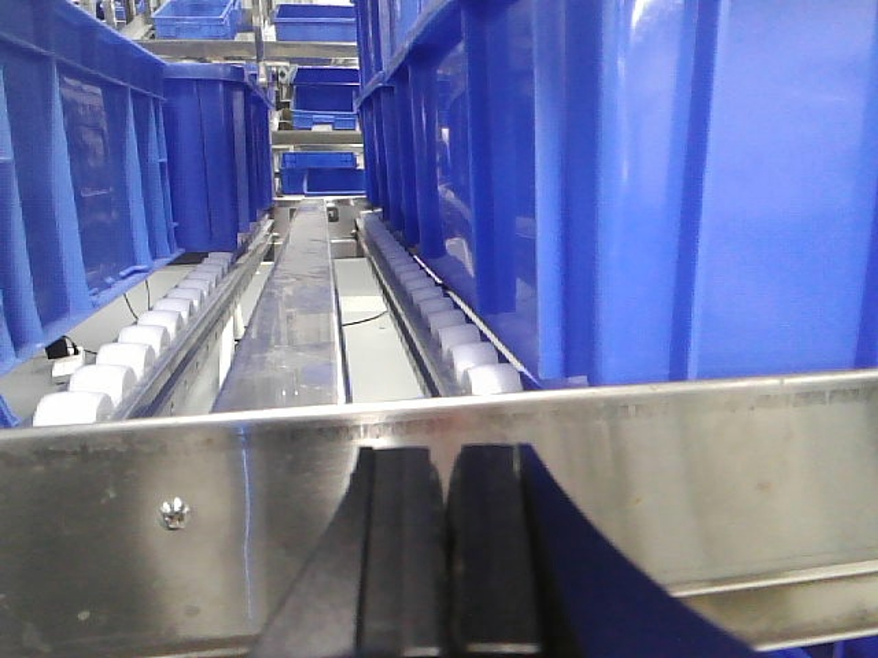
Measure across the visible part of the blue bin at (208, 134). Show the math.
Actual size ≈ 16.7 cm
Opposite edges: (208, 65), (208, 250)
Size in pixels = 250 - 65 = 185 px
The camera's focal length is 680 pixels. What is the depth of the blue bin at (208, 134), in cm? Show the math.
Depth = focal length · actual size / size in pixels = 680 · 16.7 / 185 = 61.4 cm
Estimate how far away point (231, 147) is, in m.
0.643
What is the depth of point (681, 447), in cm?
21.6
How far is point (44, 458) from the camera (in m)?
0.191
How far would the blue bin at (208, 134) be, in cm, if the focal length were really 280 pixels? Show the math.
Depth = focal length · actual size / size in pixels = 280 · 16.7 / 185 = 25.3 cm
